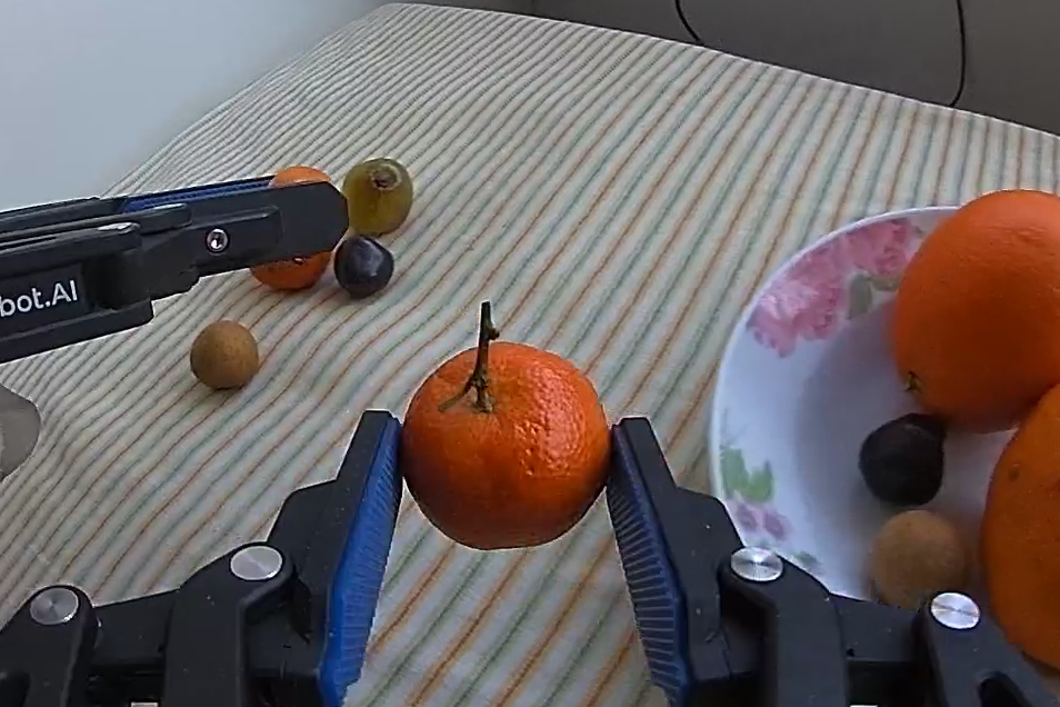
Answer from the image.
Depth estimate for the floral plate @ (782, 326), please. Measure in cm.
18.5
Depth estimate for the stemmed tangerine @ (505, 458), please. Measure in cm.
10.2
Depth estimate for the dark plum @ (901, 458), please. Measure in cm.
15.0
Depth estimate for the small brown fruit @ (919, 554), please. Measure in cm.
12.6
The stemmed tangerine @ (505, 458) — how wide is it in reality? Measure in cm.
3.5
